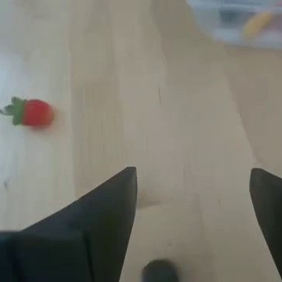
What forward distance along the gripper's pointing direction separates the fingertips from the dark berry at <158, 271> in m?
About 0.033 m
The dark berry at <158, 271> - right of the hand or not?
No
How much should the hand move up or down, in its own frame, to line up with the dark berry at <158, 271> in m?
Down 0.088 m
